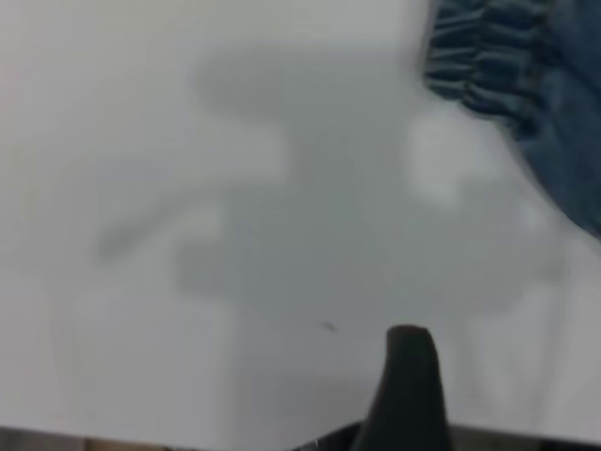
**Question:** What distance is there between the spot at (595,218) and the spot at (350,92), in millimetres?
**Answer:** around 104 mm

**Question:** Is distance camera to the spot at (380,206) smaller than 700 mm? True or false?
**Answer:** true

**Question:** depth from camera for the spot at (350,92)
(Unit: millimetres)
**Answer:** around 279 mm

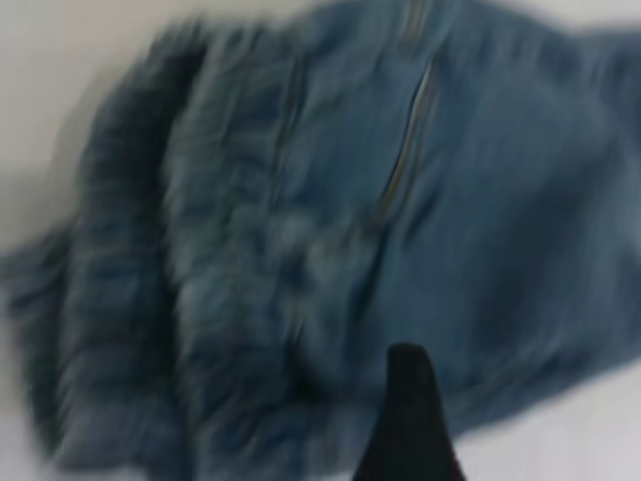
**Question:** What distance is there between the spot at (412,365) and the spot at (401,420), in millimetres?
**Answer:** around 21 mm

**Question:** Is distance camera to the spot at (404,367) smaller than 200 mm? True or false?
**Answer:** true

**Question:** depth from camera for the spot at (401,420)
(Unit: millimetres)
**Answer:** around 96 mm

